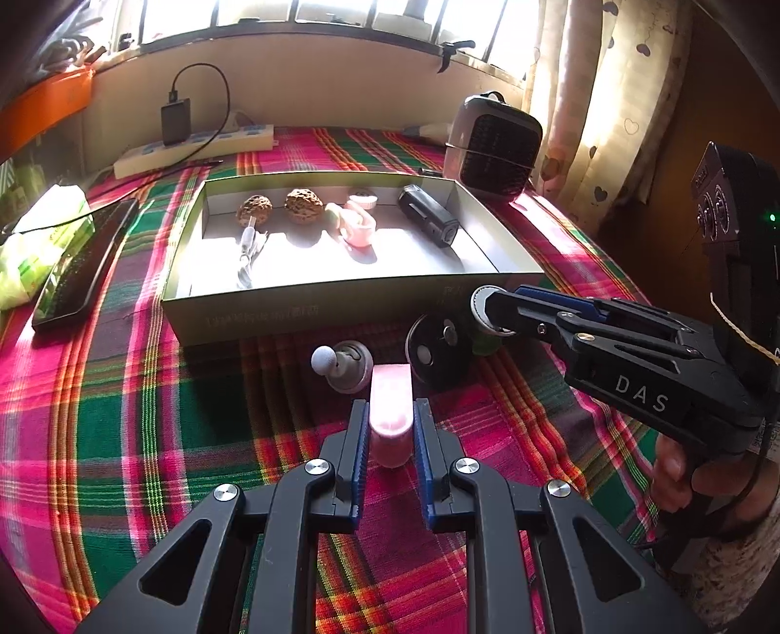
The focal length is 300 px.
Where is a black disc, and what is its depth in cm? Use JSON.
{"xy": [437, 350], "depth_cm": 15.5}
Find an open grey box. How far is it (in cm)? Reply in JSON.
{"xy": [341, 304], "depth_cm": 15.5}
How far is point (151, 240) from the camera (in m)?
0.186
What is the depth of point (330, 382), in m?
0.134
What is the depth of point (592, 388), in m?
0.079
